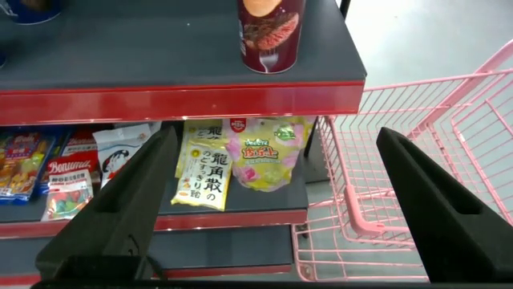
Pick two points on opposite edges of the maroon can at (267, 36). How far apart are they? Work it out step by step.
Physical span ≈ 6.1 cm
Edge pixels: (240, 36), (299, 36)
Apparent span = 299 - 240 = 59 px
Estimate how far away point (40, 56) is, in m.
0.32
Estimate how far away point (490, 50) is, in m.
1.92
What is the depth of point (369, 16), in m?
2.15
